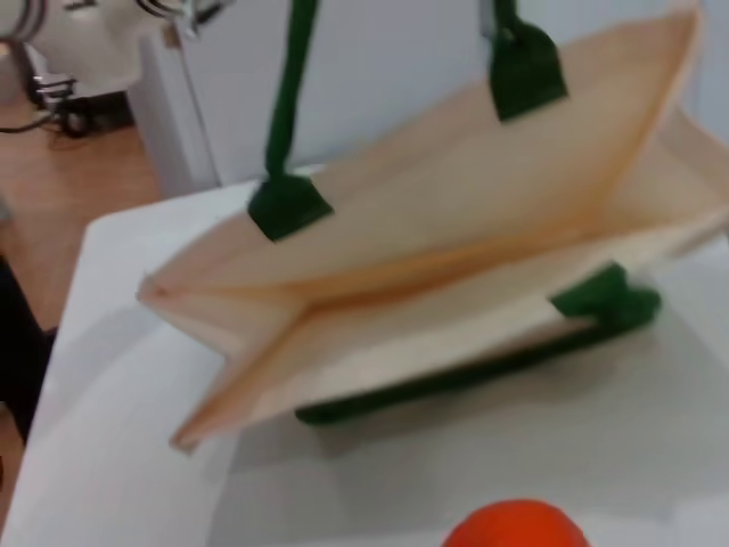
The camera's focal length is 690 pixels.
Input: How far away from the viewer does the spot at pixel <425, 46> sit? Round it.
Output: I'd estimate 91 centimeters.
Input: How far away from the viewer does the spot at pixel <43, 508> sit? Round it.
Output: I'd estimate 44 centimeters.
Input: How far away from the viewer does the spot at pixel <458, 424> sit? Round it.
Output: I'd estimate 44 centimeters.
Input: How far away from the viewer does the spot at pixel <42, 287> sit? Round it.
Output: I'd estimate 226 centimeters.
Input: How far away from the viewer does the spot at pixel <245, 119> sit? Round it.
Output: I'd estimate 87 centimeters.
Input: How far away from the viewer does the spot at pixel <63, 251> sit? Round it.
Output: I'd estimate 249 centimeters.
